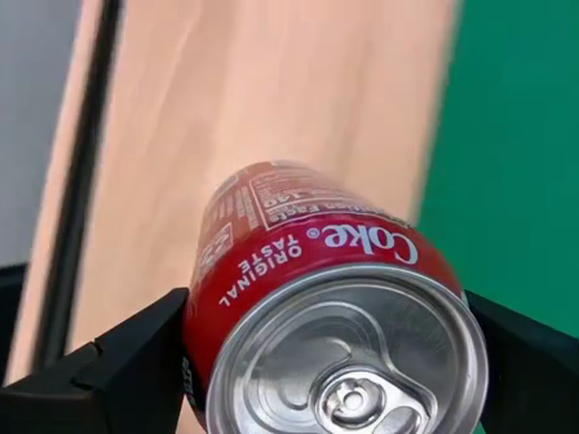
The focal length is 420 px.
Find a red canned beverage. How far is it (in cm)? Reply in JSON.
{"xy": [336, 359], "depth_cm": 7.6}
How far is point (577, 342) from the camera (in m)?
0.075
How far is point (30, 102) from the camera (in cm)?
117.3
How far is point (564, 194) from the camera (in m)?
0.269
